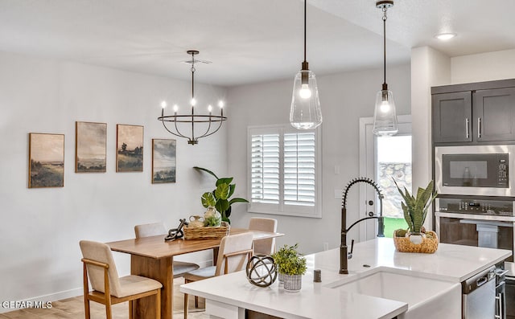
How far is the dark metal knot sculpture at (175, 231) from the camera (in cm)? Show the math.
Endpoints: (185, 219), (164, 240)
Actual size ≈ 28.2 cm
Size in pixels = √((185 − 164)² + (240 − 219)²) = 30 px
Focal length ≈ 480 px
Distance from the camera = focal length × actual size ÷ size in pixels = 480 × 28.2 ÷ 30 = 451.2 cm
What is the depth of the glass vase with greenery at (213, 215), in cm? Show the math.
Endpoints: (212, 206), (212, 226)
Actual size ≈ 19.4 cm
Size in pixels = 226 − 206 = 20 px
Distance from the camera = focal length × actual size ÷ size in pixels = 480 × 19.4 ÷ 20 = 465.6 cm
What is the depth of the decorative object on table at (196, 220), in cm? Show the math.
Endpoints: (188, 223), (204, 223)
Actual size ≈ 14.9 cm
Size in pixels = 204 − 188 = 16 px
Distance from the camera = focal length × actual size ÷ size in pixels = 480 × 14.9 ÷ 16 = 447.0 cm
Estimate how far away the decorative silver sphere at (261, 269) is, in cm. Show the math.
Endpoints: (262, 254), (262, 287)
Actual size ≈ 15.2 cm
Size in pixels = 287 − 254 = 33 px
Distance from the camera = focal length × actual size ÷ size in pixels = 480 × 15.2 ÷ 33 = 221.1 cm
